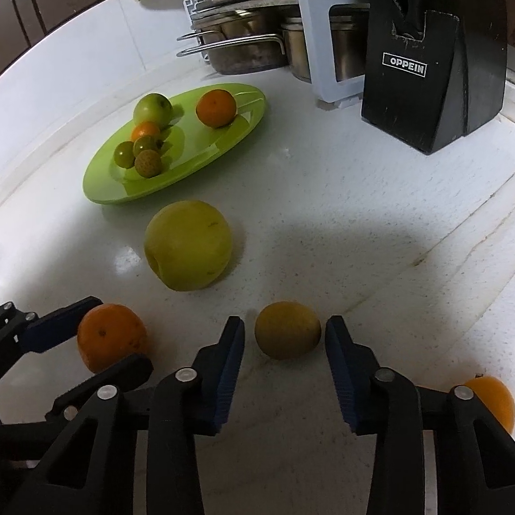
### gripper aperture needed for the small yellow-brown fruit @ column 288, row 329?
2.9 centimetres.

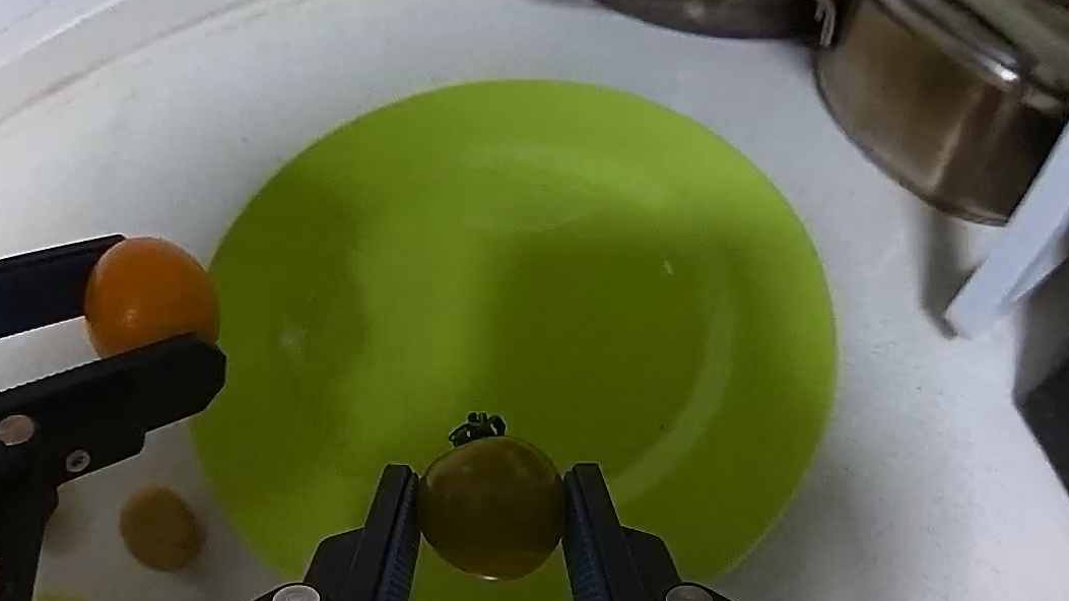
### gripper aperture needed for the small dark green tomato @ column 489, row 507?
2.8 centimetres.

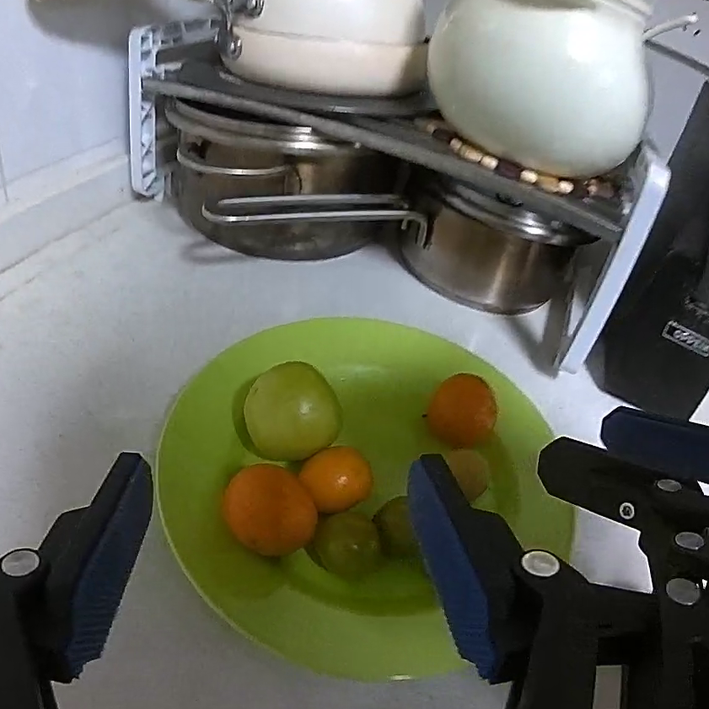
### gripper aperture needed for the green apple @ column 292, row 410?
5.0 centimetres.

